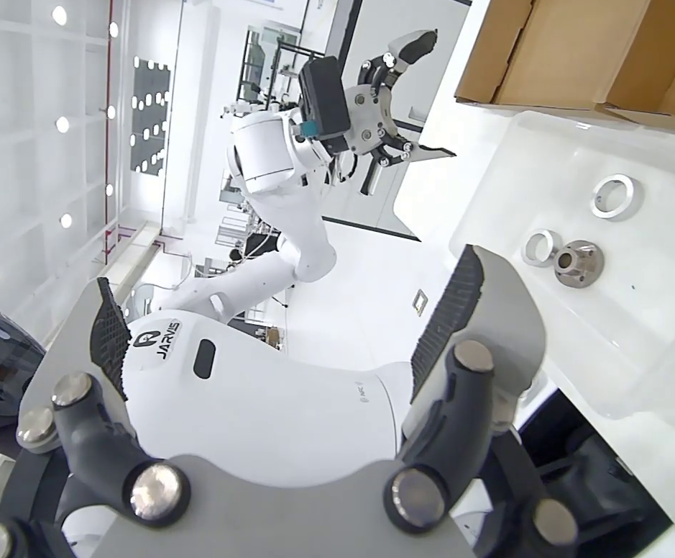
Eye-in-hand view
> Quick one: depth of the surface at (x=164, y=155)? I need it in millimeters. Return JSON.
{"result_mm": 5648}
> Please determine whether the surface at (x=160, y=131) is closer to the camera than the surface at (x=382, y=194). Return JSON.
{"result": false}
> The surface at (x=490, y=31) and the surface at (x=81, y=11): which of them is farther from the lens? Return JSON.
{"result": "surface at (x=81, y=11)"}
> How much further away from here is the surface at (x=441, y=199) than the surface at (x=402, y=45)? I need it in millimeters. Return JSON.
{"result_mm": 430}
